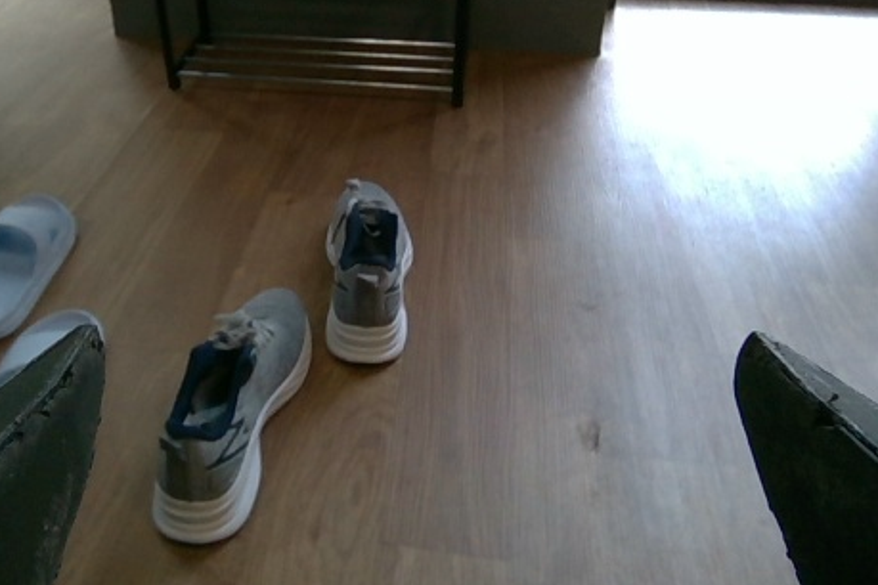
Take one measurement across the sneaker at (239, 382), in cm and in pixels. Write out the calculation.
Real size ~ 25.9 cm
Edge pixels: (176, 540), (278, 289)
Size in the image = sqrt((278 - 176)**2 + (540 - 289)**2) = 271 px
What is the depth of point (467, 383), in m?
0.776
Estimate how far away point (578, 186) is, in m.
1.079
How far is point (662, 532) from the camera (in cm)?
64.2
